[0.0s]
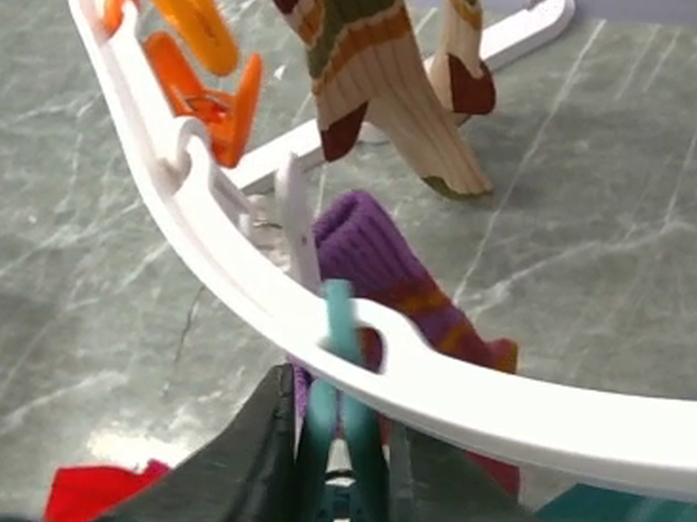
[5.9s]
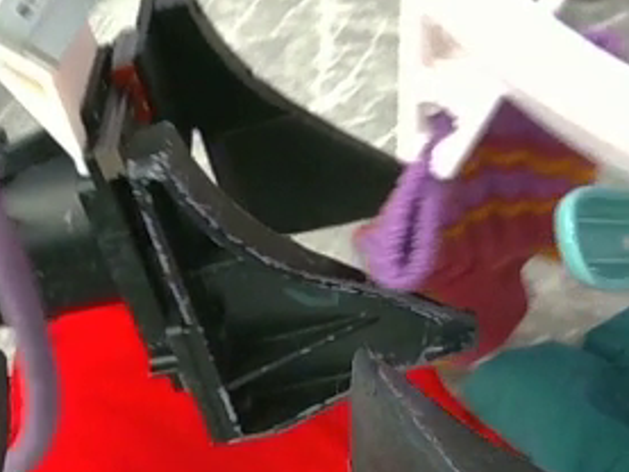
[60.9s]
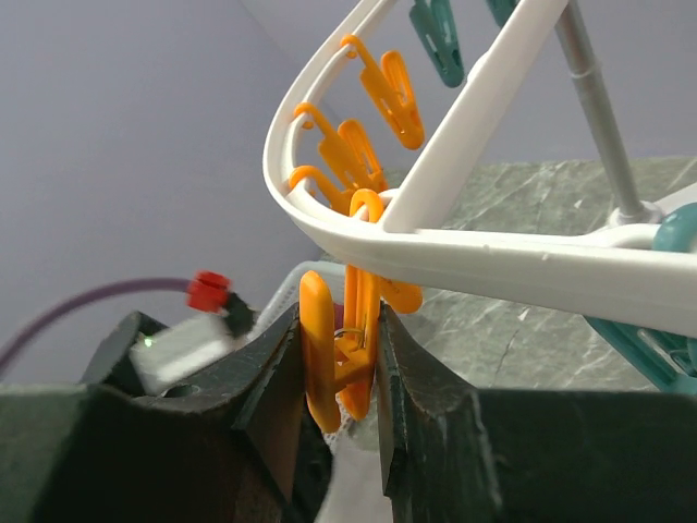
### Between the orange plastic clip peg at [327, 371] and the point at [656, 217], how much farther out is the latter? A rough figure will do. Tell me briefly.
That's about 383 mm.

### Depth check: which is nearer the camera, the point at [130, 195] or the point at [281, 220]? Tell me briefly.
the point at [130, 195]

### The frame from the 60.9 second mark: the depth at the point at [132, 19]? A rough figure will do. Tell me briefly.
About 732 mm from the camera.

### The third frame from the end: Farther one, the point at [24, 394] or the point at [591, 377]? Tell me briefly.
The point at [24, 394], I'd say.

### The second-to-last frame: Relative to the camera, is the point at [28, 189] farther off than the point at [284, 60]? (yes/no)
no

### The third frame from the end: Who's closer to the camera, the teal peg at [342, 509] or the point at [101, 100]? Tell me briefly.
The teal peg at [342, 509] is closest.

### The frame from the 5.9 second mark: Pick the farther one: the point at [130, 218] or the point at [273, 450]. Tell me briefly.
The point at [273, 450] is deeper.

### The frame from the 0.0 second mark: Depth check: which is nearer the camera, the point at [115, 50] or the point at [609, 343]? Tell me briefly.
I'd say the point at [115, 50].

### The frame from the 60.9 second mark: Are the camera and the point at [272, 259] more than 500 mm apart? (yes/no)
yes

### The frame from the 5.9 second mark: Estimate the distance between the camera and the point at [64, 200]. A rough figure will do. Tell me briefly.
Maybe 256 mm.

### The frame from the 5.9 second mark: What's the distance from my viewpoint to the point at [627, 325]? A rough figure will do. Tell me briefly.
About 495 mm from the camera.

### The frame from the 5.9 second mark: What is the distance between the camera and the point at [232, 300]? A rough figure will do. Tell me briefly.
248 mm.

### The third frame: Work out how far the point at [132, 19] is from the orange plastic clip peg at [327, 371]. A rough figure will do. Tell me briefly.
Best guess: 841 mm.

